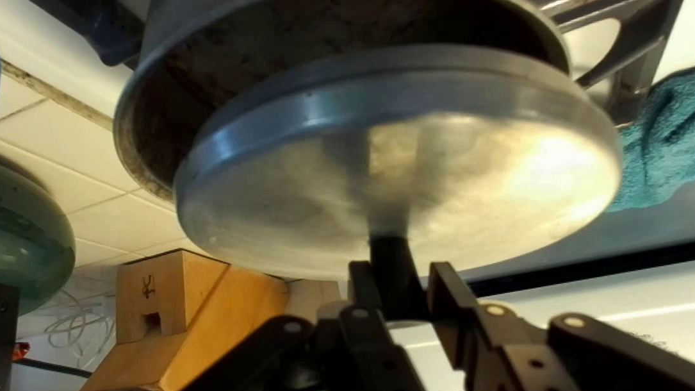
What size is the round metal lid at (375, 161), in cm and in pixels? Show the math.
Real span: about 13.2 cm
Edges: (175, 177), (617, 144)
Span in pixels = sqrt((617 - 175)^2 + (177 - 144)^2) = 443 px
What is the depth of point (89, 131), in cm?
29.3
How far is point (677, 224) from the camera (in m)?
0.42
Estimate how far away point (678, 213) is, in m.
0.42
